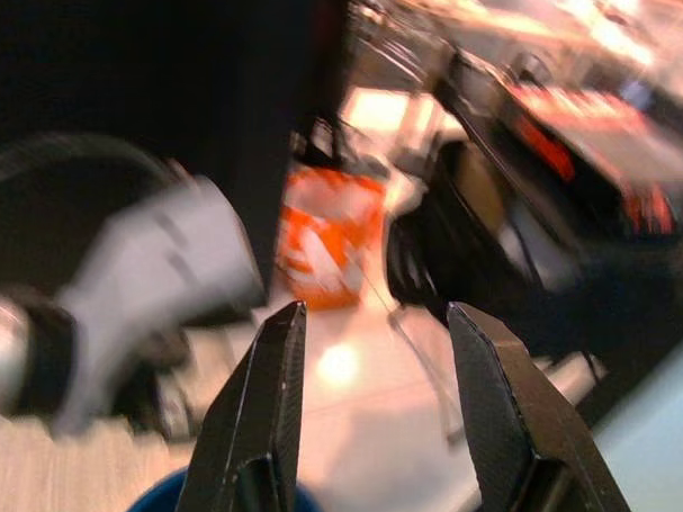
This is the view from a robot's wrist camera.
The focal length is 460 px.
Question: closest to cam between pixel 460,217 and pixel 254,389?
Answer: Depth-wise, of pixel 460,217 and pixel 254,389, the nearer is pixel 254,389.

Question: Pixel 232,414: less than 16 cm from camera?
Answer: yes

Question: What's the depth of pixel 353,493 in this frame (cm)?
Answer: The range from the camera to pixel 353,493 is 91 cm.

